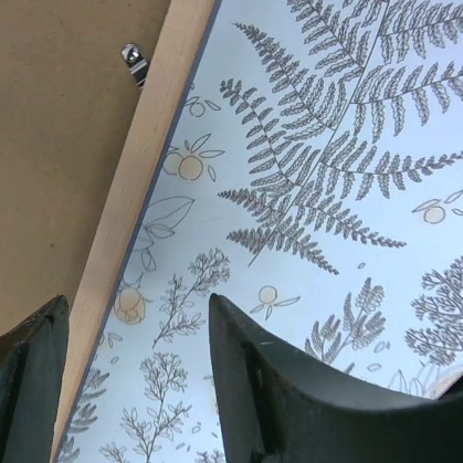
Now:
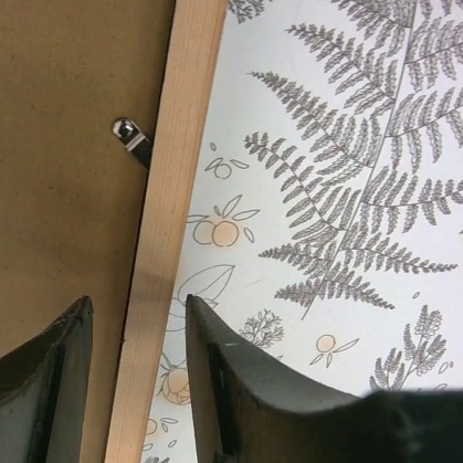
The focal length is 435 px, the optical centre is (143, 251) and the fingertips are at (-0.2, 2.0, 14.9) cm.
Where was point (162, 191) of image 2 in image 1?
[147, 116]
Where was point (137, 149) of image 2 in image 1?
[138, 73]
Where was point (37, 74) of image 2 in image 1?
out of view
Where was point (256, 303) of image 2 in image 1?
[209, 240]
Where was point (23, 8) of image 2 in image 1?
out of view
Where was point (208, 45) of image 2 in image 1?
out of view
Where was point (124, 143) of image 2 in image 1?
[129, 66]
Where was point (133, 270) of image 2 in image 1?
[110, 186]
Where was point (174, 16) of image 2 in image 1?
out of view
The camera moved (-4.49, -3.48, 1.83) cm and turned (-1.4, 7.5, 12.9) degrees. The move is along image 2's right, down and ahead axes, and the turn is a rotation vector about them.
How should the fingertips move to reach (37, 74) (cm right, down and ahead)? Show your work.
Same point in image 1: out of view, so can't triangulate
Depth ≈ 14.5 cm
Right of the camera = (x - centre x) * depth / focal length = (37 - 143) * 14.5 / 435 = -3.5 cm
Down from the camera = (y - centre y) * depth / focal length = (74 - 251) * 14.5 / 435 = -5.9 cm
From the fingertips = (right, down, depth) - fingertips = (-3.5, -5.9, 14.5) - (-0.2, 2.0, 14.9) = (-3.3, -7.9, -0.4) cm
Between the fingers? no
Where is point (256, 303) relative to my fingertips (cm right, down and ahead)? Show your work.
Same point in image 1: (209, 240)
Lens distortion: small
Without the rotation = (209, 240) rotated by (1.4, -7.5, -12.9) degrees = (147, 222)
Shift in x = 147 - 256 = -109 px
Pixels from centre = 147 - 143 = 4 px
Depth = (focal length * move right - pixels from centre * move ahead) / shift = (435 * (-4.49) - 4 * 1.83) / (-109) = (-1953.15 - 7.32) / (-109) = -1960.47 / (-109) = 18.0 cm
Right of the camera = (x - centre x) * depth / focal length = (256 - 143) * 18.0 / 435 = 4.7 cm
Down from the camera = (y - centre y) * depth / focal length = (303 - 251) * 18.0 / 435 = 2.2 cm
From the fingertips = (right, down, depth) - fingertips = (4.7, 2.2, 18.0) - (-0.2, 2.0, 14.9) = (4.9, 0.2, 3.1) cm
Between the fingers? no
